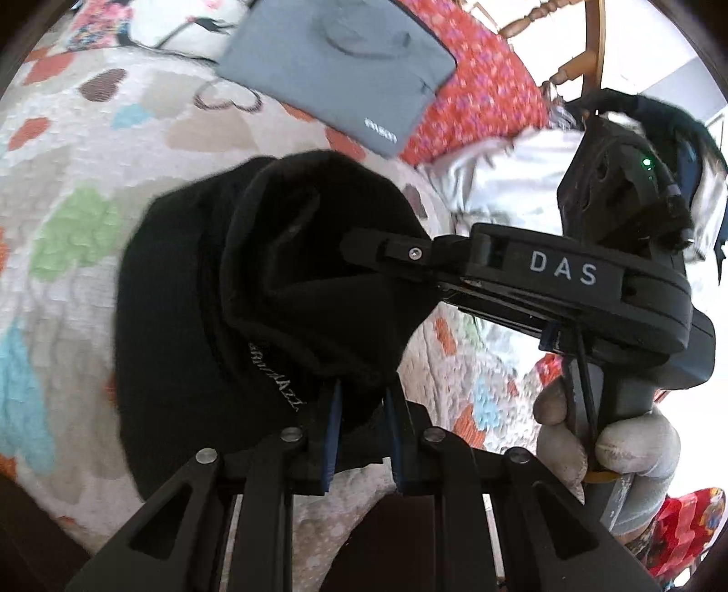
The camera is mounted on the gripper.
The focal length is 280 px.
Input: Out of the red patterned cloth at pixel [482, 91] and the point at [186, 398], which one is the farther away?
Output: I think the red patterned cloth at pixel [482, 91].
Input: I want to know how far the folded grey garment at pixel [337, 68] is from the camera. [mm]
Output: Depth: 338 millimeters.
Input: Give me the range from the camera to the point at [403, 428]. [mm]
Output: 82 millimeters.
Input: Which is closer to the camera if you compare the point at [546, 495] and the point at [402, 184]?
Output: The nearer one is the point at [546, 495].
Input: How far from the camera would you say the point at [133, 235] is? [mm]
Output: It's about 156 millimeters away.
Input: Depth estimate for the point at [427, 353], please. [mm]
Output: The depth is 348 millimeters.
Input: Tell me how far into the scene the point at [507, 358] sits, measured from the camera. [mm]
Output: 442 millimeters, roughly.
